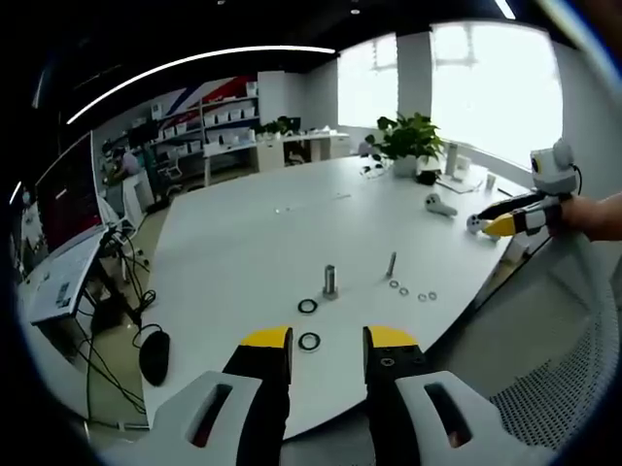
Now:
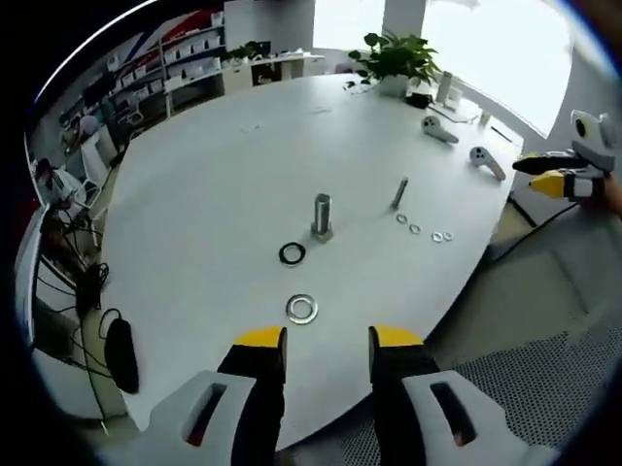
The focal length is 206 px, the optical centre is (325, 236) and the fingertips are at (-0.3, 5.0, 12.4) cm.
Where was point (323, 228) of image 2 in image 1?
[330, 290]
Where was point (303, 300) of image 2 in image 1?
[311, 336]
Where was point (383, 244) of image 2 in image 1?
[376, 302]
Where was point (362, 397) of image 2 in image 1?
[359, 401]
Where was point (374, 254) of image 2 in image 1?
[368, 309]
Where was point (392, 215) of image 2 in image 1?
[386, 281]
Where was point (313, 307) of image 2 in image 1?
[319, 341]
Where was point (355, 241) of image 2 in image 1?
[356, 300]
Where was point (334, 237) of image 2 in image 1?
[340, 297]
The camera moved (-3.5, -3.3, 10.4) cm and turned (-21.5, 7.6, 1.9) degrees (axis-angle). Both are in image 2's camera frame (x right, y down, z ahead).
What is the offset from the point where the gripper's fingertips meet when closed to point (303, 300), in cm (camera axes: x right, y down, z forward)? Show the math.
Match in image 1: (311, 336)
Lens distortion: too large to triangulate
Depth by eye ≈ 23.2 cm
Right of the camera ≈ -2.6 cm
Down from the camera ≈ 7.4 cm
Offset = (right, down, depth) - fingertips = (-2.6, 7.4, 23.2) - (-0.3, 5.0, 12.4) = (-2.3, 2.4, 10.8) cm
If I closed now, would that point be between the fingertips? no
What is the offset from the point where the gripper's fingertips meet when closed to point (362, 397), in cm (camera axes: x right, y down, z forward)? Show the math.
Match in image 1: (359, 401)
Lens distortion: too large to triangulate
Depth by eye ≈ 16.7 cm
Right of the camera ≈ 4.0 cm
Down from the camera ≈ 17.1 cm
Offset = (right, down, depth) - fingertips = (4.0, 17.1, 16.7) - (-0.3, 5.0, 12.4) = (4.3, 12.1, 4.3) cm
If I closed now, would that point be between the fingertips? no
